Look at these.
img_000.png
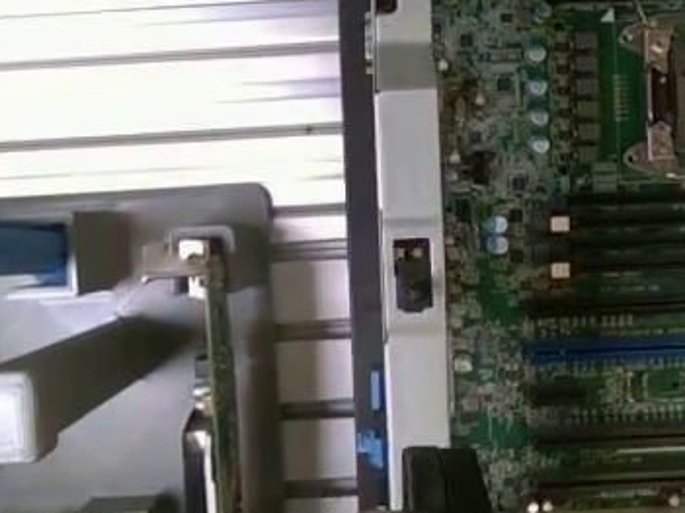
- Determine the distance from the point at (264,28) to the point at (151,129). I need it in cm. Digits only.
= 7.5
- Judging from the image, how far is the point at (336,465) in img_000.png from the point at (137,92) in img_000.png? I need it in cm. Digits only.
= 20.9
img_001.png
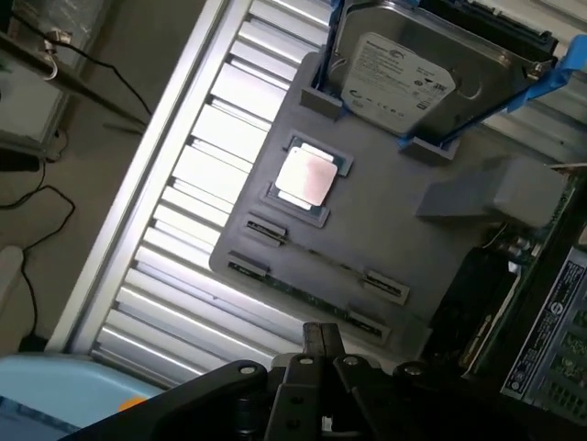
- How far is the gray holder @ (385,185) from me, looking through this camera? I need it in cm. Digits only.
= 30.9
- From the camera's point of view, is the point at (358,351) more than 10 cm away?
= yep
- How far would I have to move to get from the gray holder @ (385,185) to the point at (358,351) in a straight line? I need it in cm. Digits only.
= 14.7
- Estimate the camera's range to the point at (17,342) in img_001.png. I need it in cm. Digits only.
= 116.6
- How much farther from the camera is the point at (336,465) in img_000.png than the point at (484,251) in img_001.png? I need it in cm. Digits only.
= 11.8
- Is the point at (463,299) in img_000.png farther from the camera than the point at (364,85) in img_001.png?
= yep
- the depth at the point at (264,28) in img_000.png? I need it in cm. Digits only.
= 37.8
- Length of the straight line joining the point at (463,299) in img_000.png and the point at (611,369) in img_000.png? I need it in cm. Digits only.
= 7.7
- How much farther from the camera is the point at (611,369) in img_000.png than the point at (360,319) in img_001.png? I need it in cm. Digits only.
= 6.2
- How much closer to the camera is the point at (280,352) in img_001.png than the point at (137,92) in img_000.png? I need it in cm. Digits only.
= 6.4
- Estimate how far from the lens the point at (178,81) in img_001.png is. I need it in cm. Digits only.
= 31.3
